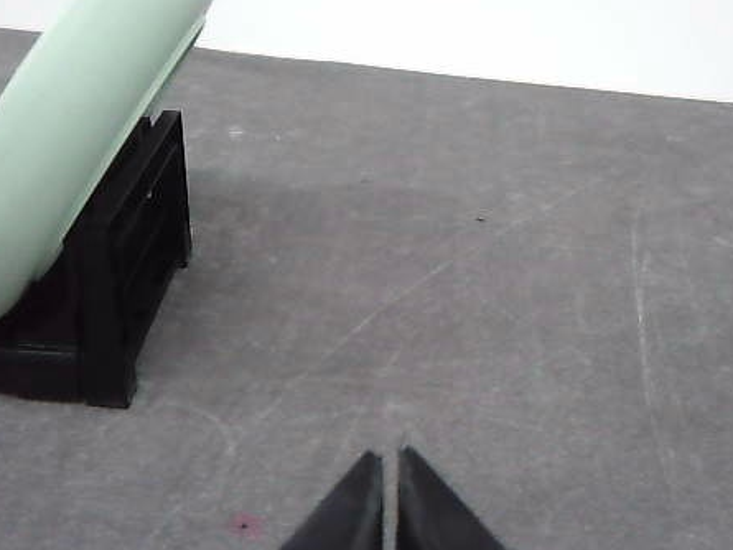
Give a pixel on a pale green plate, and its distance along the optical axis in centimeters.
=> (60, 117), 21.0 centimeters
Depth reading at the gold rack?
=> No gold rack in view, so I can't say.
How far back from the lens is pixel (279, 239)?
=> 41.6 centimeters
